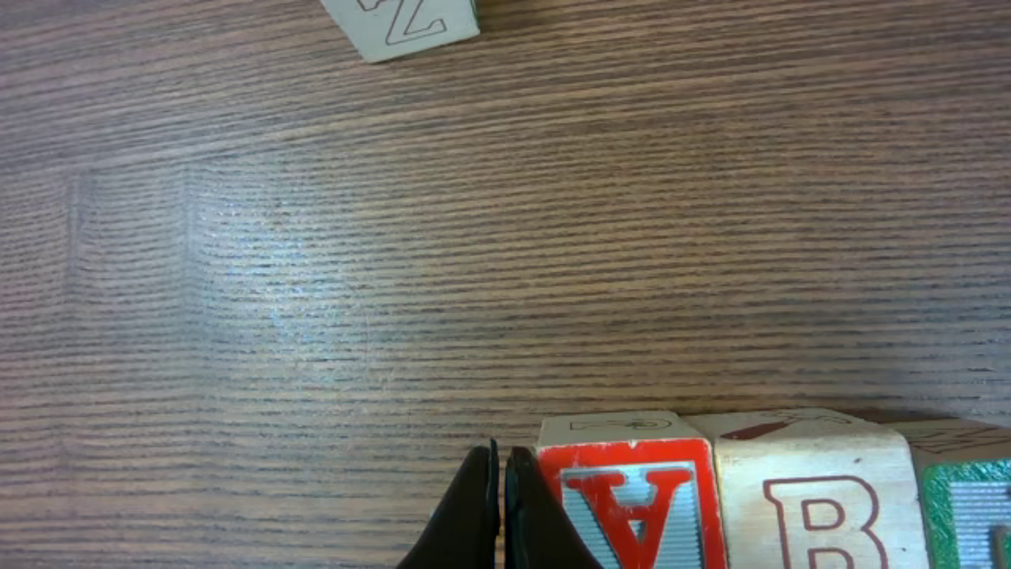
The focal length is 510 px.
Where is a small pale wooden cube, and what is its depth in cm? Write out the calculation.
Position in the image: (815, 476)
Edge pixels: (719, 488), (915, 488)
Span in the image = 915 - 719 = 196 px
Physical span ≈ 2.8 cm
Depth = focal length * physical span / span in the image = 510 * 2.8 / 196 = 7.3 cm
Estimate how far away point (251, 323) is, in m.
0.131
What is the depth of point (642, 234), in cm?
11.9
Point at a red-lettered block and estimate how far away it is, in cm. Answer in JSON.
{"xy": [626, 460], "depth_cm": 8.2}
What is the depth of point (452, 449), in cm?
12.1
